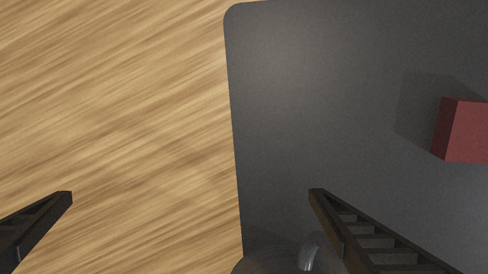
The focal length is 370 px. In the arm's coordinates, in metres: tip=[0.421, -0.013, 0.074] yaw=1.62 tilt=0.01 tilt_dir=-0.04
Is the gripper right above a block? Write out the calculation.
Block: pixel (461, 131)
Spot straight below the gripper: (204, 115)
Error right in the image ≈ 0.161 m
Error up in the image ≈ -0.009 m
Image right, in the arm's axes = (cos(yaw), sin(yaw)) = (cos(1.62), sin(1.62)) = (-0.049, 0.999)
Image up, in the arm's axes = (-sin(yaw), cos(yaw)) = (-0.999, -0.049)
Move = error right × image right + error up × image up = 0.161 × (-0.049, 0.999) + (-0.009) × (-0.999, -0.049) = (0.001, 0.161) m
New position = tip + move = (0.421, -0.013) + (0.001, 0.161) = (0.422, 0.148) m
Length of the move = √(0.001² + 0.161²) = 0.161 m
Lined up (within 0.02 m)? 0.161 ≥ 0.02, so no
